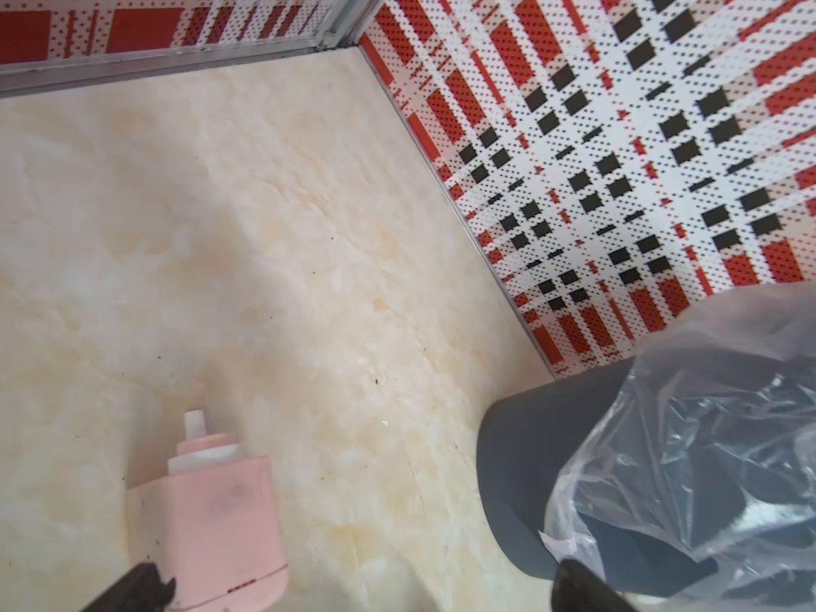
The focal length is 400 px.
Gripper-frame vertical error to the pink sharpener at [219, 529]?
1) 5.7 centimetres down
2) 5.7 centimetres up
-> 1
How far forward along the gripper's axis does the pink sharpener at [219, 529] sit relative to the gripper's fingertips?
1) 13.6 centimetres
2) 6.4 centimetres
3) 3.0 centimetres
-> 2
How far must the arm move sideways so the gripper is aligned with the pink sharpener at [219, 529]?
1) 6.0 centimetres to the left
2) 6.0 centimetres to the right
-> 1
